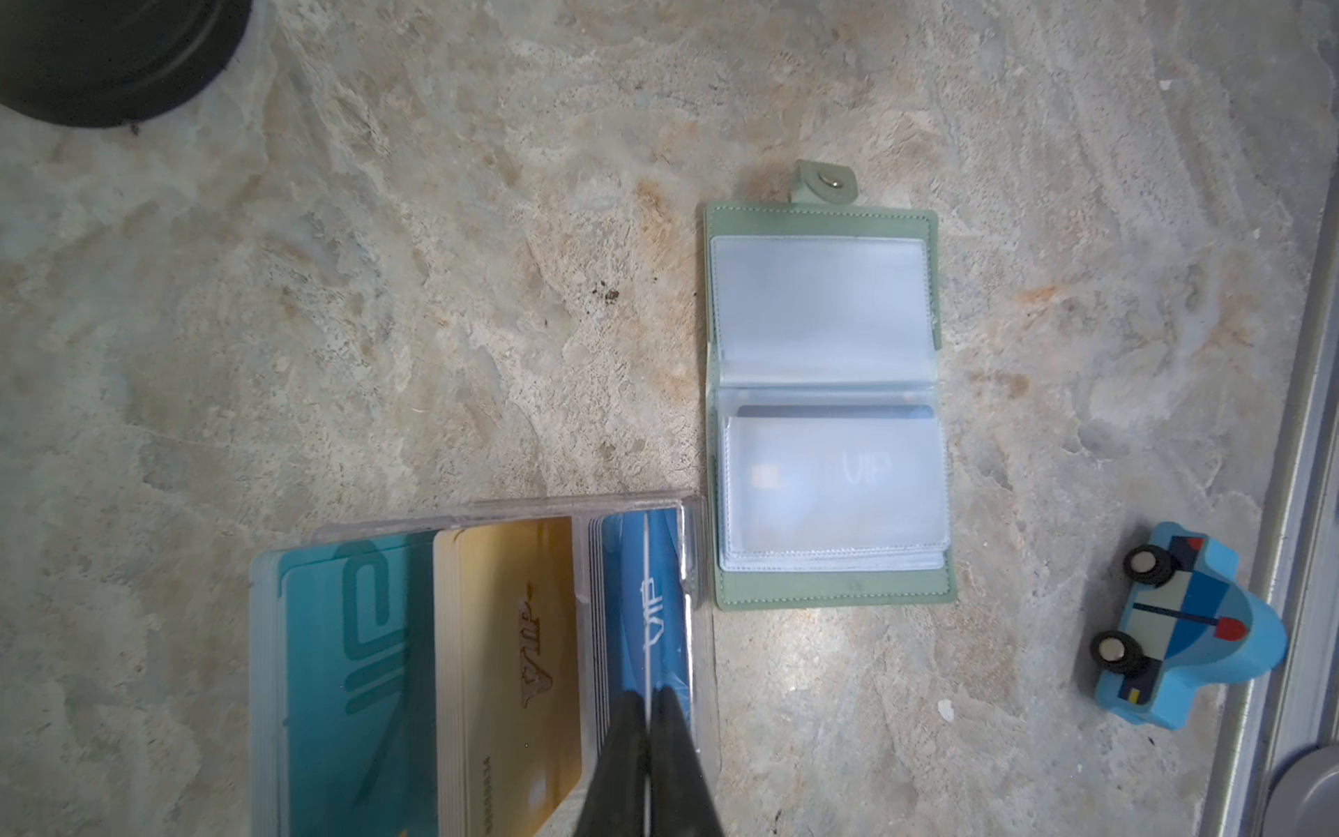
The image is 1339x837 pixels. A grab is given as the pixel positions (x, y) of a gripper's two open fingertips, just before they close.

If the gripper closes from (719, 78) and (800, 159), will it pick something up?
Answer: No

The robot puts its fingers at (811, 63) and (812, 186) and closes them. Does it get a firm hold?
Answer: No

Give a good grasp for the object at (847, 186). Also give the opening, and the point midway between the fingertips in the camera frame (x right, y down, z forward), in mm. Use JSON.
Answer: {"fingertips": [[762, 170], [846, 246]], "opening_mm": 47, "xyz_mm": [68, -94, 199]}

